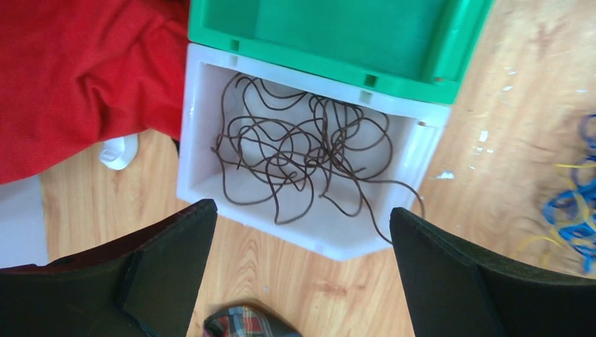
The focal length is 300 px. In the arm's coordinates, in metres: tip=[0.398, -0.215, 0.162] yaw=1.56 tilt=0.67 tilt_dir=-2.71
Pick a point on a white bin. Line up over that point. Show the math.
White bin: pixel (338, 235)
Spot straight below the gripper: (352, 154)
Error right in the picture ≈ 0.004 m
Error up in the picture ≈ -0.051 m
Picture right, in the arm's axes = (cos(yaw), sin(yaw)) = (cos(1.56), sin(1.56)) = (0.011, 1.000)
Picture up, in the arm's axes = (-sin(yaw), cos(yaw)) = (-1.000, 0.011)
Move = error right · picture right + error up · picture up = 0.004 · (0.011, 1.000) + (-0.051) · (-1.000, 0.011) = (0.051, 0.003) m
Goal = tip + move = (0.398, -0.215) + (0.051, 0.003) = (0.449, -0.212) m
Length of the move = √(0.051² + 0.003²) = 0.051 m
Lined up before the move (within 0.02 m)? 0.051 ≥ 0.02, so no
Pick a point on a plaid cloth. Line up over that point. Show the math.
Plaid cloth: pixel (239, 322)
Spot straight below the gripper: (352, 154)
Error right in the picture ≈ -0.122 m
Error up in the picture ≈ -0.215 m
Picture right, in the arm's axes = (cos(yaw), sin(yaw)) = (cos(1.56), sin(1.56)) = (0.011, 1.000)
Picture up, in the arm's axes = (-sin(yaw), cos(yaw)) = (-1.000, 0.011)
Move = error right · picture right + error up · picture up = -0.122 · (0.011, 1.000) + (-0.215) · (-1.000, 0.011) = (0.214, -0.124) m
Goal = tip + move = (0.398, -0.215) + (0.214, -0.124) = (0.612, -0.339) m
Length of the move = √(0.214² + (-0.124)²) = 0.247 m
Lined up before the move (within 0.02 m)? 0.247 ≥ 0.02, so no
